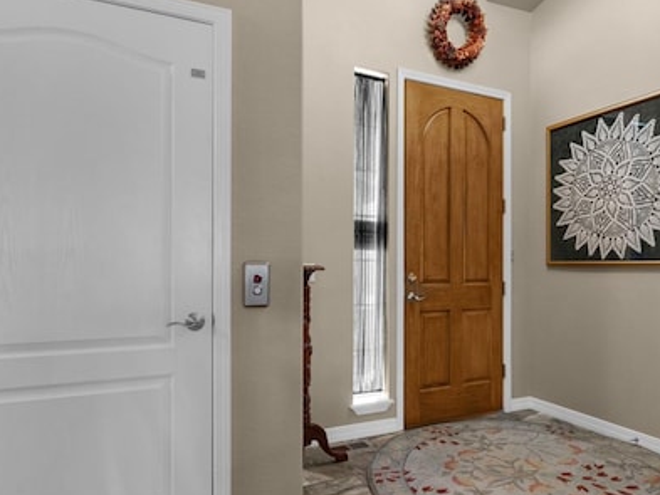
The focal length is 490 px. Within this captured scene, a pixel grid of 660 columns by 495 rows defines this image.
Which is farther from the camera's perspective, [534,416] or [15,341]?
[534,416]

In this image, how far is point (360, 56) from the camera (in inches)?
134

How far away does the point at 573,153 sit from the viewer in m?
3.56

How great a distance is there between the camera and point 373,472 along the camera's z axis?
2.71 m

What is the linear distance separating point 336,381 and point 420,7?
2.75m

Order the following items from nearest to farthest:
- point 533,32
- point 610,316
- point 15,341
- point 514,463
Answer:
1. point 15,341
2. point 514,463
3. point 610,316
4. point 533,32

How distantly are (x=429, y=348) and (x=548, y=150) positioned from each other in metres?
1.83

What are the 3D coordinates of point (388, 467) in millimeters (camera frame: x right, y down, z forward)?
(348, 1294, 2774)

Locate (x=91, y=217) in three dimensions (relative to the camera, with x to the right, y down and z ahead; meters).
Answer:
(-0.84, -0.10, 1.77)

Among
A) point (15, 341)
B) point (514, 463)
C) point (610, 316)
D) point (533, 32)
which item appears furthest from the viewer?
point (533, 32)

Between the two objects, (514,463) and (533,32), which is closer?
(514,463)

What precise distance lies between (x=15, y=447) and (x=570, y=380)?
11.3ft

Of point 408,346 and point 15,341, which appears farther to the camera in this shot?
point 408,346

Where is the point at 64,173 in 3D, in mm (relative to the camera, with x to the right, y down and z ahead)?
(-915, -251, 1743)

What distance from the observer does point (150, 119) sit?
6.07ft

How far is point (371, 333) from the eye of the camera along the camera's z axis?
3.42 meters

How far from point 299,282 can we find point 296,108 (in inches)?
28.8

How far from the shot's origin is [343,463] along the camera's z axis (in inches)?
113

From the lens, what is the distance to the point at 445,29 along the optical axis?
11.9 feet

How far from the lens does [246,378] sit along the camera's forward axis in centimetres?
196

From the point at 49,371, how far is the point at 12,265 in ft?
1.24

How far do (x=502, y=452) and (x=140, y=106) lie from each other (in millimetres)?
2767

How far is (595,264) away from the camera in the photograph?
337 centimetres
